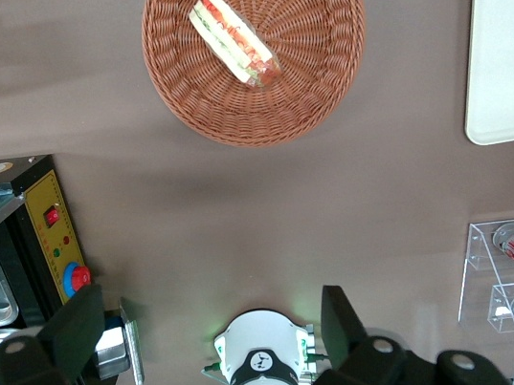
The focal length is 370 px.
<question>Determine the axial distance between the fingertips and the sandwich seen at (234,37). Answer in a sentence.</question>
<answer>Measured along the approach axis, the fingertips are short of the sandwich seen at (234,37) by 12.4 inches.</answer>
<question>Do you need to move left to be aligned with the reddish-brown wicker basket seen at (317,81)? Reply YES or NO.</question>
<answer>NO</answer>
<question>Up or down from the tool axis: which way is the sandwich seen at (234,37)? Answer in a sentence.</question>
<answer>In gripper coordinates, the vertical direction toward the sandwich seen at (234,37) is up.</answer>
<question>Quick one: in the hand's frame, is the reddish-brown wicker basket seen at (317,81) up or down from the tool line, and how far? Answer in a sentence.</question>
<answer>The gripper's vertical error to the reddish-brown wicker basket seen at (317,81), expressed in its own frame, is 4.7 inches up.</answer>
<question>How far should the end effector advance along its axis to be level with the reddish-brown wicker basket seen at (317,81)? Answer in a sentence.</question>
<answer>Along the tool axis, the reddish-brown wicker basket seen at (317,81) sits beyond the tool tip by 15.9 inches.</answer>
